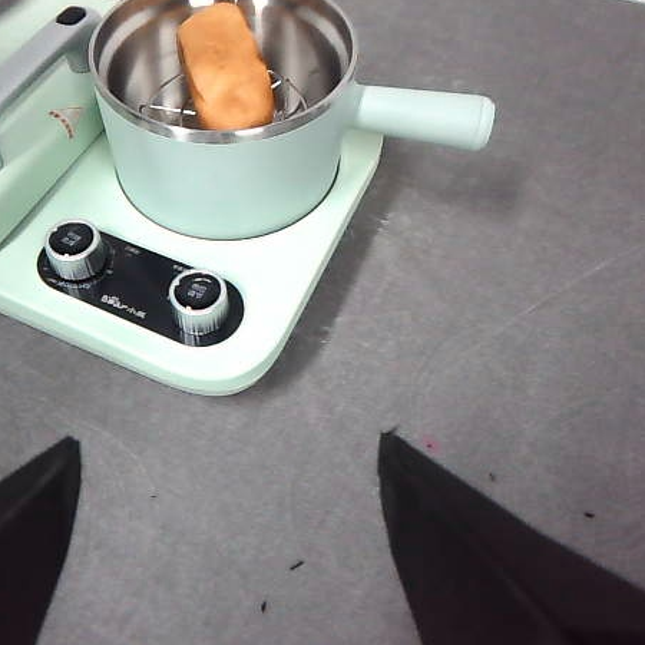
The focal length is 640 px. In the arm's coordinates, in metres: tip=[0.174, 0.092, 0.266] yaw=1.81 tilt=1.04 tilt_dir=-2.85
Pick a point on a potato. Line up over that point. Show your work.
Potato: pixel (227, 65)
Where the gripper would land: below the picture
Error right in the picture ~ -0.010 m
Error up in the picture ~ 0.287 m
Picture right, in the arm's axes = (cos(yaw), sin(yaw)) = (cos(1.81), sin(1.81)) = (-0.237, 0.972)
Picture up, in the arm's axes = (-sin(yaw), cos(yaw)) = (-0.972, -0.237)
Move = error right * picture right + error up * picture up = -0.010 * (-0.237, 0.972) + 0.287 * (-0.972, -0.237) = (-0.277, -0.078) m
New position = tip + move = (0.174, 0.092) + (-0.277, -0.078) = (-0.103, 0.014) m
Length of the move = sqrt((-0.277)**2 + (-0.078)**2) = 0.288 m
Lined up before the move (within 0.02 m)? 0.288 >= 0.02, so no
